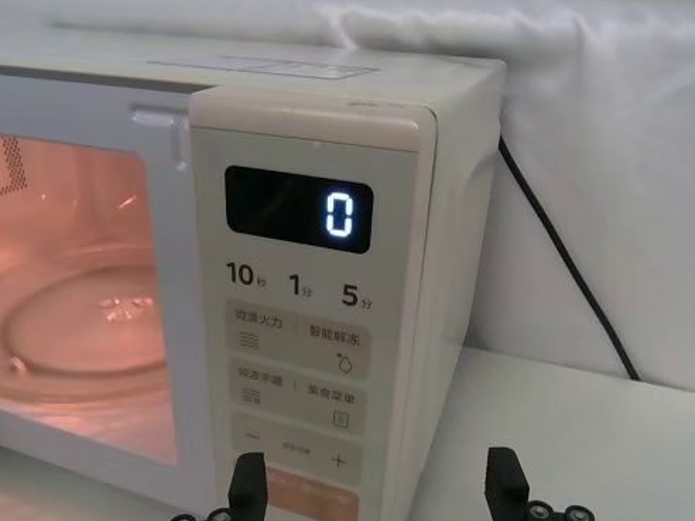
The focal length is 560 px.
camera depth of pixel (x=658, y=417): 0.440 m
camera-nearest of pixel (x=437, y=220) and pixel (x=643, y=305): pixel (x=437, y=220)
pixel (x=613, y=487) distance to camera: 0.366 m
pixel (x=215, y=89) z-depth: 0.191 m
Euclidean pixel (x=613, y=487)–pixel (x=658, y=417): 0.106 m
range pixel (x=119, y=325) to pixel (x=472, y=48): 0.339 m
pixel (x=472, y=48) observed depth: 0.421 m
